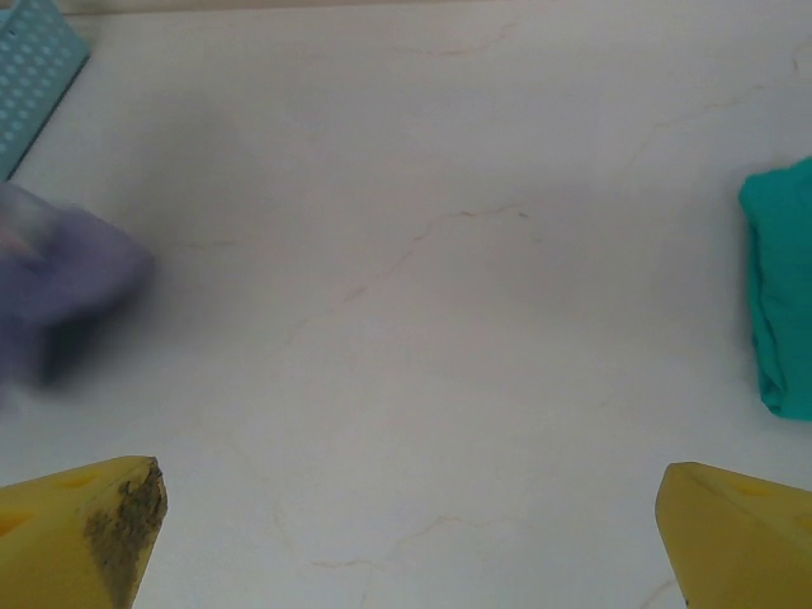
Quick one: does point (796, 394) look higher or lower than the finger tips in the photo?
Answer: In the photo, point (796, 394) appears higher than the finger tips.
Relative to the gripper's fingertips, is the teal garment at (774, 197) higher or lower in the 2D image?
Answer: The teal garment at (774, 197) is higher in the 2D image.
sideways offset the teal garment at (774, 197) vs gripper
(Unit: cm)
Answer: My estimate is 21.3 centimetres right.
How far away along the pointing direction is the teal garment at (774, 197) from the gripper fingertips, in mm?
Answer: About 218 millimetres.
